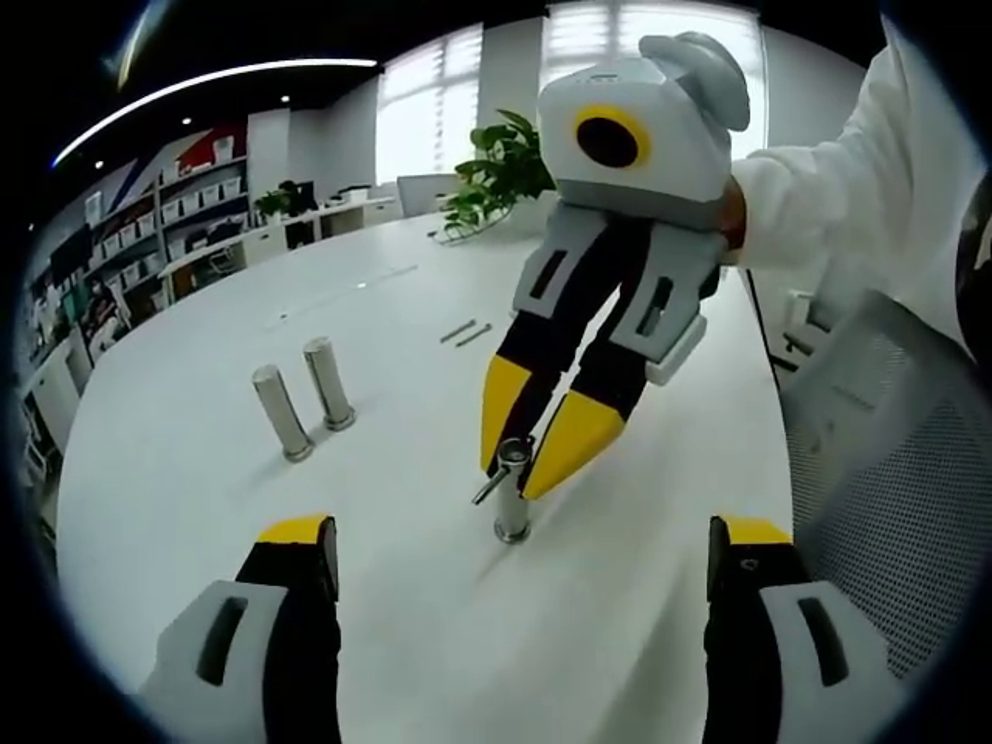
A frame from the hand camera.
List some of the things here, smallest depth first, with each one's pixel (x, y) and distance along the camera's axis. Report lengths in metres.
1. silver metal cylinder: [512, 523], 0.148 m
2. silver metal cylinder: [268, 385], 0.153 m
3. silver metal cylinder: [318, 354], 0.179 m
4. green potted plant: [509, 169], 0.695 m
5. gray mesh chair: [419, 194], 1.430 m
6. green potted plant: [275, 203], 2.036 m

